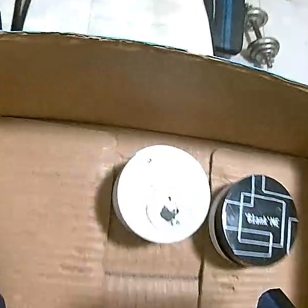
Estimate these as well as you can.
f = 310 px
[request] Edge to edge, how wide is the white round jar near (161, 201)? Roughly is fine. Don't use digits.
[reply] Seventy-two millimetres
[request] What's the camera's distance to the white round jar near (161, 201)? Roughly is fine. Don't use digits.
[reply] Two hundred twenty-nine millimetres
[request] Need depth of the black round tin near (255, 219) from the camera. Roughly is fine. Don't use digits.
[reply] Two hundred thirty-eight millimetres
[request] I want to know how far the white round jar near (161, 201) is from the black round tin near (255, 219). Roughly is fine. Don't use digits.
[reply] Eighty millimetres
